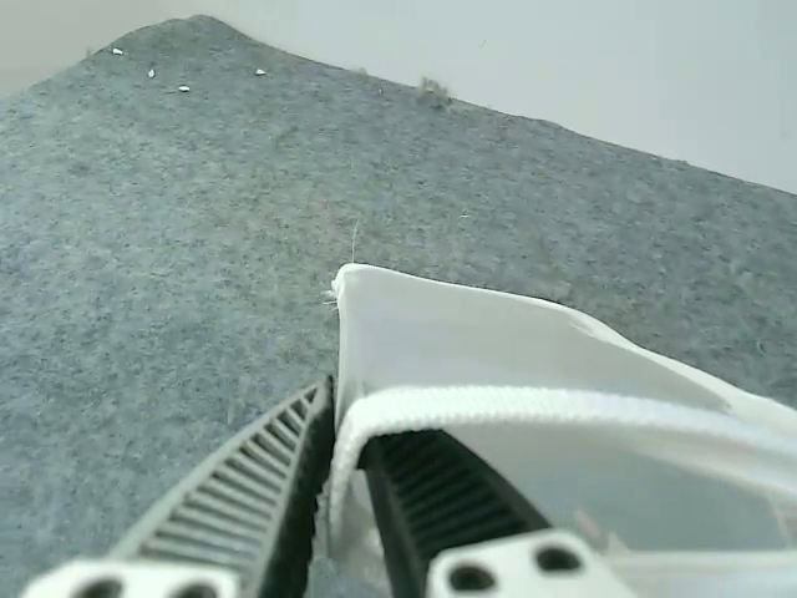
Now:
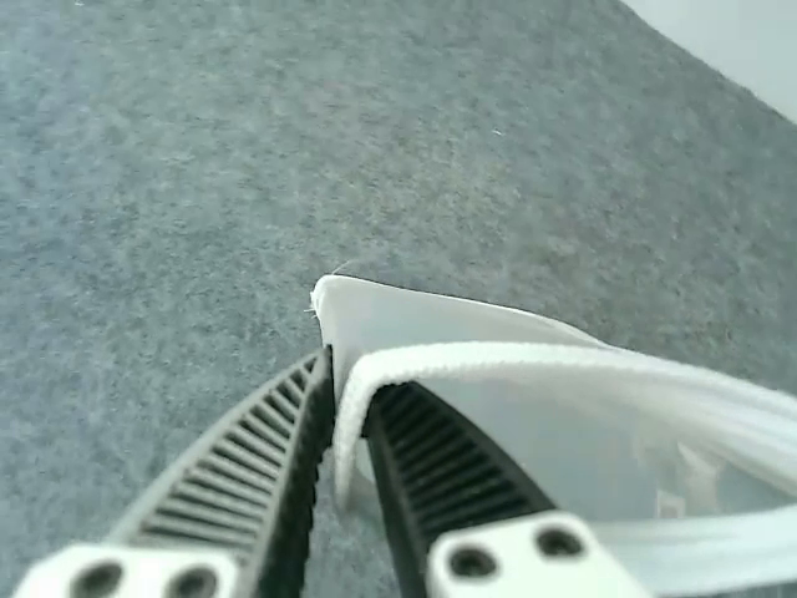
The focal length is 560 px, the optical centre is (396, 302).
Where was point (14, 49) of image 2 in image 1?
[5, 211]
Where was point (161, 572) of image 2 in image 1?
on the gripper
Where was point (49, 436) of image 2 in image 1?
out of view
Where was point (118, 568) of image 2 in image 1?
on the gripper
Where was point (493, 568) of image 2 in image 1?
on the gripper
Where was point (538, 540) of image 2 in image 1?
on the gripper
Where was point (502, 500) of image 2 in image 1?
on the gripper
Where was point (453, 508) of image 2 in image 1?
on the gripper
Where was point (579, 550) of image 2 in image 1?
on the gripper
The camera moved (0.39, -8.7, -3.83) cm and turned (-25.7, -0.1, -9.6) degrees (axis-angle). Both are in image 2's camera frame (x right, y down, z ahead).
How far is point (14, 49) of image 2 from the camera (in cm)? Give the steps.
Same point in image 1: (5, 211)
Lens distortion: small
With the camera's turn undone = (5, 211) rotated by (25.7, 0.1, 9.6) degrees = (-37, -176)
Shift in y = -176 - 49 = -225 px
Pixels from centre = -176 - 302 = -478 px
Depth = (focal length * move down - pixels from centre * move ahead) / shift = (560 * (-8.7) - (-478) * (-3.83)) / (-225) = (-4872 - 1830.74) / (-225) = -6702.74 / (-225) = 29.8 cm
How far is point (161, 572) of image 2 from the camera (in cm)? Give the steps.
Same point in image 1: it moves with the camera, so can't triangulate
Depth by eye ≈ 7.1 cm
